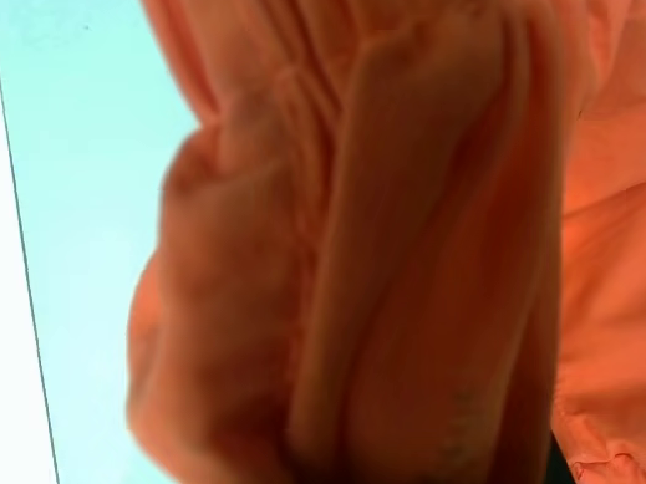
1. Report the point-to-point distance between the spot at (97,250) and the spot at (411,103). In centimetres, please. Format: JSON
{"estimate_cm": 26.0}
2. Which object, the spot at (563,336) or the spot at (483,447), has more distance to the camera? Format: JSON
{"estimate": "spot at (563,336)"}
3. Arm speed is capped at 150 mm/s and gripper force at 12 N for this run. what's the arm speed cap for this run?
150 mm/s
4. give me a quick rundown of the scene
Folded orange cloth hangs close to the camera and takes up most of the view, slightly blurry and in shadow. More orange cloth, more brightly lit, is on the right. The left side is a plain pale aqua surface with a thin dark line and a white area at the far edge.
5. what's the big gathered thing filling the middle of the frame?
It's a piece of orange fabric with gathers and folds, probably part of a garment.
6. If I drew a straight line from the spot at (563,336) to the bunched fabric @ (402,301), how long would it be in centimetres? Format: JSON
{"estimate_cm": 12.0}
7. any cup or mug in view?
No, none visible.
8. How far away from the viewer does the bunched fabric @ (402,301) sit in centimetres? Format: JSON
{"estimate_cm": 7.0}
